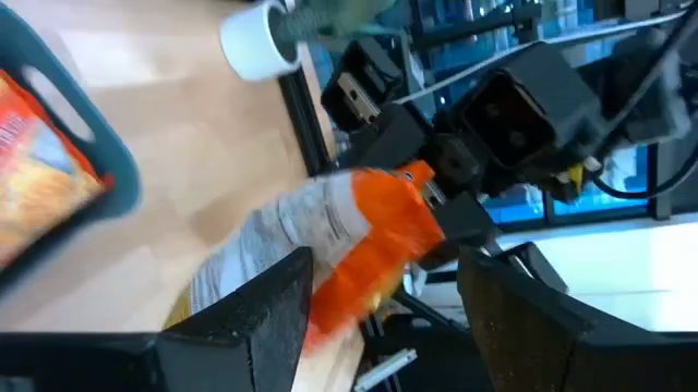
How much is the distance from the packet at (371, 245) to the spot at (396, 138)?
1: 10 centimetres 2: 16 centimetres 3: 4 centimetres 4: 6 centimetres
1
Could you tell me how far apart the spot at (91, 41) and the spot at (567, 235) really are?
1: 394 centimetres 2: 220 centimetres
1
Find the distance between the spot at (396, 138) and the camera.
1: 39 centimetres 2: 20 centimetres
2
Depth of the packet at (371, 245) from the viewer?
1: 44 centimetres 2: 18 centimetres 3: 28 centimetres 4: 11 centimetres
4
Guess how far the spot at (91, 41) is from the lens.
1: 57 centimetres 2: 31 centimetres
2
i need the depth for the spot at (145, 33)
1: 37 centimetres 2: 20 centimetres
1
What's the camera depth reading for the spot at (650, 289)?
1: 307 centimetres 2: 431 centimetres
1
